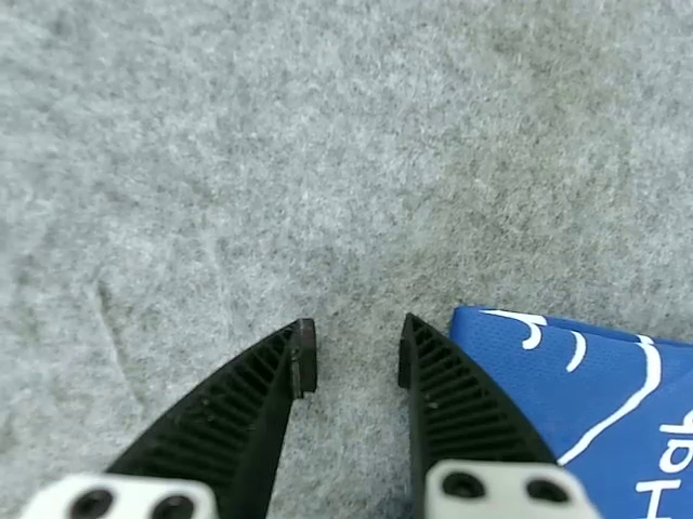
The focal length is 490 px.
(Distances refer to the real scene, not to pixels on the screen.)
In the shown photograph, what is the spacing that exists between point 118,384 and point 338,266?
0.217ft

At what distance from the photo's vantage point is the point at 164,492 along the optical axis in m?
0.070

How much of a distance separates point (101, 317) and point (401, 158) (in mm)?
91

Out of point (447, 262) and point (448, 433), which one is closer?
point (448, 433)

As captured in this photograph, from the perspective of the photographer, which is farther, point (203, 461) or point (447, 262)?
point (447, 262)

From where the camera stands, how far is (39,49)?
0.394 feet

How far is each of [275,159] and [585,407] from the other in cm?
10.5

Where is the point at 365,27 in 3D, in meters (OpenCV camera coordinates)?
(0.008, -0.061, 0.134)

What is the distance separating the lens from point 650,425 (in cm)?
13.4

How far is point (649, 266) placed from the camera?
156 millimetres

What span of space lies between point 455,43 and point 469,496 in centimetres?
11.6

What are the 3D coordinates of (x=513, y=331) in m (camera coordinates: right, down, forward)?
(0.047, 0.021, 0.130)

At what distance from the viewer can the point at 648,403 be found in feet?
0.437

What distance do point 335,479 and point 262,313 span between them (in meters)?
0.053

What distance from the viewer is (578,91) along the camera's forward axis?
0.147 meters

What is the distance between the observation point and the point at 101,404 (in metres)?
0.130

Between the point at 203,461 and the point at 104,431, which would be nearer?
the point at 203,461

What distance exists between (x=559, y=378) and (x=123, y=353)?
0.115 meters

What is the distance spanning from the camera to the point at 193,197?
129 mm

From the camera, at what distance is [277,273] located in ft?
0.444

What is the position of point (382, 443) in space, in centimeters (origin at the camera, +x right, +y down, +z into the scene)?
(1.4, 5.6, 14.4)
